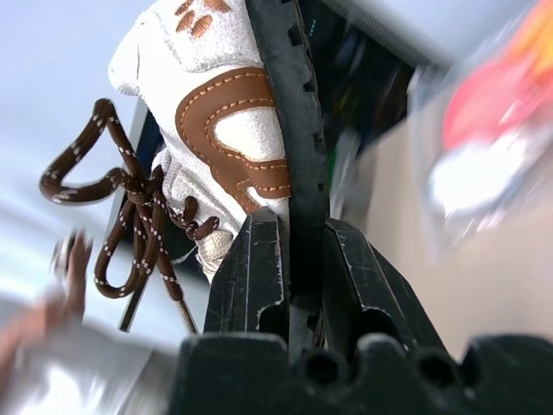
Question: What's the depth to the spot at (103, 289), in meters?
Answer: 0.181

Question: need distance the spot at (151, 22) to the spot at (308, 316)
In meters, please.
Answer: 0.099

Question: distance camera the spot at (319, 239)
In meters, please.
Answer: 0.097

Question: I'm wondering how far the spot at (232, 130) is from the spot at (103, 289). In meters, please.
Answer: 0.134

